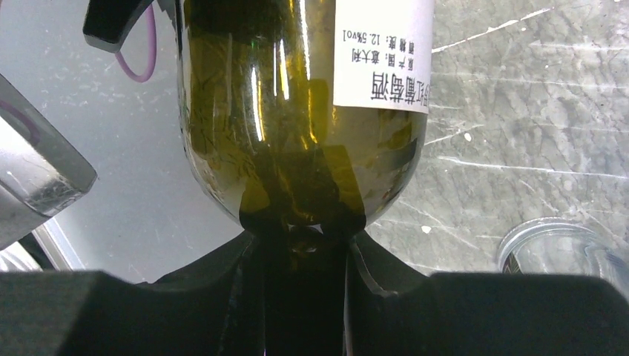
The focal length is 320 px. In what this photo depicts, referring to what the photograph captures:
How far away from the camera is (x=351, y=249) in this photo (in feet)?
0.319

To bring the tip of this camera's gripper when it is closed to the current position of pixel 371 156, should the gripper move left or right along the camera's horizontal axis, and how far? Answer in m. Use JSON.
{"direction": "right", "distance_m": 0.019}

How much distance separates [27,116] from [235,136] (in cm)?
5.3

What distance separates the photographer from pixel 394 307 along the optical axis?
4.6cm

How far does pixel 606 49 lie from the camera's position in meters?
0.250

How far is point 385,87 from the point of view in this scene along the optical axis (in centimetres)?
8.1

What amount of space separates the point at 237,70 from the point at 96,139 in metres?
0.468

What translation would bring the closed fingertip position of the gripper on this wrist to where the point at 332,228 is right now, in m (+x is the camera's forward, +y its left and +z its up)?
(-0.056, -0.009, 0.004)

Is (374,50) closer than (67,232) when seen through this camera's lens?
Yes

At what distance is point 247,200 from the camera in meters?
0.089

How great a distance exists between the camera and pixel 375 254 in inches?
3.63

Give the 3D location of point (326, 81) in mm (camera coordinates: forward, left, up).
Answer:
(76, -2, 22)

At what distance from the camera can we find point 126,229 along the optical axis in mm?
492

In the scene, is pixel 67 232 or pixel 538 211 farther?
pixel 67 232

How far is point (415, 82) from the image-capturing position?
0.286 feet

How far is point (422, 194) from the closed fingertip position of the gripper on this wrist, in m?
0.217

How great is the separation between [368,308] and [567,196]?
31.5 cm

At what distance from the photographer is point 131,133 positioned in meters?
0.420

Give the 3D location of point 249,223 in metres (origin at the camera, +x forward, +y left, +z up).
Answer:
(0.095, 0.021, -0.014)

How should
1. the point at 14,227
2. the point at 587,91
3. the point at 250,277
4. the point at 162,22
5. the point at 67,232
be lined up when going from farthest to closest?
1. the point at 67,232
2. the point at 162,22
3. the point at 587,91
4. the point at 250,277
5. the point at 14,227

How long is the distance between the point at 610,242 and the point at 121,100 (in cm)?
55.8

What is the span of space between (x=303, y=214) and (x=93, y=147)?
482 millimetres

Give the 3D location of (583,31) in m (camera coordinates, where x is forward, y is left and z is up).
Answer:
(0.251, -0.207, 0.114)

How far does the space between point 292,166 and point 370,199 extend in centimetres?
2.6

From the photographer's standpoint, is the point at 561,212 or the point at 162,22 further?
the point at 162,22

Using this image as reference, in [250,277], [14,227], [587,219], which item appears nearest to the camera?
[14,227]

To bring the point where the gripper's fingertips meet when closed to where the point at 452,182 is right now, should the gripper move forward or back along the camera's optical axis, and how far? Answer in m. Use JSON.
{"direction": "forward", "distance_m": 0.172}
